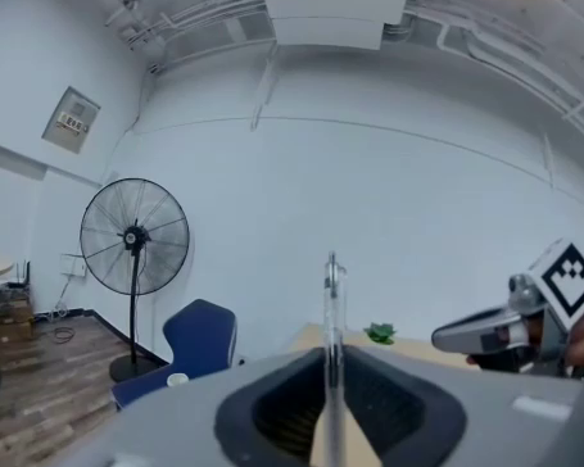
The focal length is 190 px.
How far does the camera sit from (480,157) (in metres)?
1.018

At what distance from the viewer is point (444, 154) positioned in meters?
1.097

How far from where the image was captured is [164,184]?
5.403 ft

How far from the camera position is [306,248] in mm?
1219

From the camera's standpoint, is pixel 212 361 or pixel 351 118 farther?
pixel 351 118

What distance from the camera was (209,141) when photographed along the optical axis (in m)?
1.599

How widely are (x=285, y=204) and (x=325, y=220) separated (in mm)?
289

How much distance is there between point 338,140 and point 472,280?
1345 mm

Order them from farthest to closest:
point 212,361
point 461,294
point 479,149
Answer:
point 479,149 → point 461,294 → point 212,361

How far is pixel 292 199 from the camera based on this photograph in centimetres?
130.4

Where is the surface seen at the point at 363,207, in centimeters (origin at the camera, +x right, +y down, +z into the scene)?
(45.2, -17.4, 117.5)

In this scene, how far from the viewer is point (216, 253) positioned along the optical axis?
1375 millimetres

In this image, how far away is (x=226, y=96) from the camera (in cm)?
167.9

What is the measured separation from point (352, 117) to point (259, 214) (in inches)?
39.37

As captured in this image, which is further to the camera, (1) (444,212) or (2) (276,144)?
(2) (276,144)

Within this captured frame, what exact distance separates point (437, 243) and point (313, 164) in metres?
0.975

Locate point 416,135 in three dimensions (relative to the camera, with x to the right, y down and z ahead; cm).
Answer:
(87.8, -75.2, 117.6)
